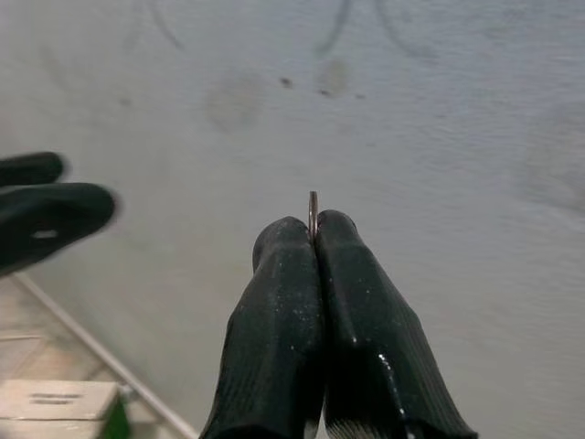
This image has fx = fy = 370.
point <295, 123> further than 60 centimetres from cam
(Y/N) N
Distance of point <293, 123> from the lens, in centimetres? Maybe 30.2 centimetres.
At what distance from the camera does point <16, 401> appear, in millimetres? I'd say 861 millimetres.
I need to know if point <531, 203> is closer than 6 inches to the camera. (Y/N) N
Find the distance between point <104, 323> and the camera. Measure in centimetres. I'd say 101.8 centimetres.
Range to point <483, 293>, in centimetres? It's about 25.3 centimetres away.
